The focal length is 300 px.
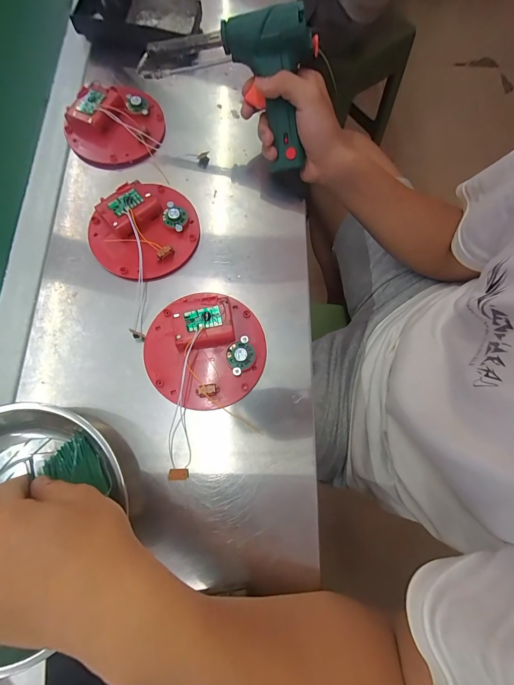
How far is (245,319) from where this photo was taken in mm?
329

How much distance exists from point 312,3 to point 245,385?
0.896 m

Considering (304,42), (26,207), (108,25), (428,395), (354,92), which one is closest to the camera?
(428,395)

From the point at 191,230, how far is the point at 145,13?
35.6cm

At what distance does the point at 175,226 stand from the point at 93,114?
7.14 inches

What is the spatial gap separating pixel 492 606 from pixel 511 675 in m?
0.032

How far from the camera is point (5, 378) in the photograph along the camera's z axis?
0.310m

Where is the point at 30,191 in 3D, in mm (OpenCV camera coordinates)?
(-277, -184, 370)

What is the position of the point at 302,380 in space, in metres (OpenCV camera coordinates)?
(0.068, 0.057, 0.454)

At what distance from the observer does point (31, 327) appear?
32.2 cm

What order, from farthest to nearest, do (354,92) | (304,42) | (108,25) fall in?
(354,92) > (108,25) > (304,42)

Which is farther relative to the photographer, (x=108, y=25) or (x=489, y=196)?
(x=108, y=25)

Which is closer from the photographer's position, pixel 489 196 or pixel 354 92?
pixel 489 196

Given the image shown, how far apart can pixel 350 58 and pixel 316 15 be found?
0.193 m

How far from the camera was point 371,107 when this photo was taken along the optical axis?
1058 millimetres

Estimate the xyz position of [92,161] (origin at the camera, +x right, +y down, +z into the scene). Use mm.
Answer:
(-204, -224, 376)

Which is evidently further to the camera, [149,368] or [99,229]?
[99,229]

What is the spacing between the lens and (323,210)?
21.81 inches

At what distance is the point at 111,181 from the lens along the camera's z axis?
1.250 ft

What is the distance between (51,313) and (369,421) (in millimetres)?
402

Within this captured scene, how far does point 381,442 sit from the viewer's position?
0.389 m

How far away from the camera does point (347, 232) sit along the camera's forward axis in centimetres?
55.8

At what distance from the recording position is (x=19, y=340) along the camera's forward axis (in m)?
0.319
